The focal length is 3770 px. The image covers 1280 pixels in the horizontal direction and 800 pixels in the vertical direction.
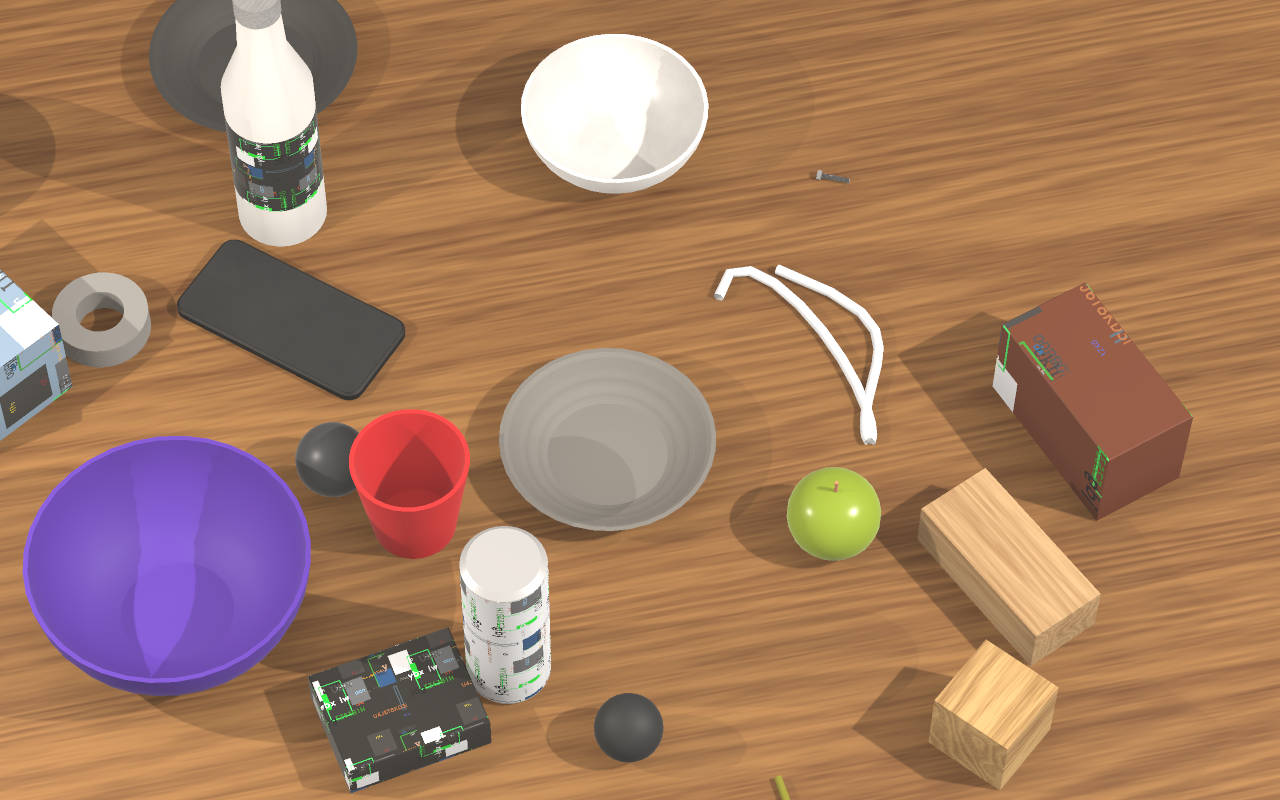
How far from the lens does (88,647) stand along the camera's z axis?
235.2 cm

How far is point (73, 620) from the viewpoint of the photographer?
2360 mm

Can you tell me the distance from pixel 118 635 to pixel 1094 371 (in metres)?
0.641

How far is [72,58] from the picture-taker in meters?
2.631

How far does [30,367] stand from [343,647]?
0.276 meters

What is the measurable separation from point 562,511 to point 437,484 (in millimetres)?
84

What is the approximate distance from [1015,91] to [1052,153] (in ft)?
0.191

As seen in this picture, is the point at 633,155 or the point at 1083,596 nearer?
the point at 1083,596

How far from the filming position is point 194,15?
8.649ft

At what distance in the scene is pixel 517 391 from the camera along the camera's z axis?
8.047 feet

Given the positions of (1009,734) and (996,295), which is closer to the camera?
(1009,734)

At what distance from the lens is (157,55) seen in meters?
2.610

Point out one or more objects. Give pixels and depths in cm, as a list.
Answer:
- bowl [167, 564]: 240.2 cm
- ball [326, 459]: 239.8 cm

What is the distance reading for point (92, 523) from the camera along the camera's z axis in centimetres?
238.7

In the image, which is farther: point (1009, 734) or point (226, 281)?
point (226, 281)

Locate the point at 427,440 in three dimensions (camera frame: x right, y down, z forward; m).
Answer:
(-0.135, 0.026, 2.397)

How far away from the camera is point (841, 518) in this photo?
2369mm

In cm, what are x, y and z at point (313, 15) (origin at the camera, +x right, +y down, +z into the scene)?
(-22.8, -26.9, 263.8)
